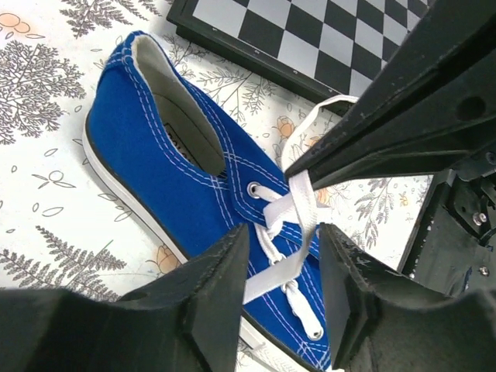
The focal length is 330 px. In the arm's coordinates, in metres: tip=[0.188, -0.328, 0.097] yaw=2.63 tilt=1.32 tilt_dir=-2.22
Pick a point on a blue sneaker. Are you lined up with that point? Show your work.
Blue sneaker: pixel (177, 159)
Going straight down, the gripper lands at: (284, 231)
Offset right in the image ≈ -0.046 m
Offset up in the image ≈ 0.036 m
Image right, in the arm's axes = (cos(yaw), sin(yaw)) = (cos(2.63), sin(2.63)) = (-0.872, 0.490)
Image up, in the arm's axes = (-sin(yaw), cos(yaw)) = (-0.490, -0.872)
Move = offset right × image right + offset up × image up = -0.046 × (-0.872, 0.490) + 0.036 × (-0.490, -0.872) = (0.022, -0.054) m
Goal = tip + move = (0.188, -0.328) + (0.022, -0.054) = (0.210, -0.382) m
Length of the move = √(0.022² + (-0.054)²) = 0.058 m
Lined up (within 0.02 m)? 0.058 ≥ 0.02, so no
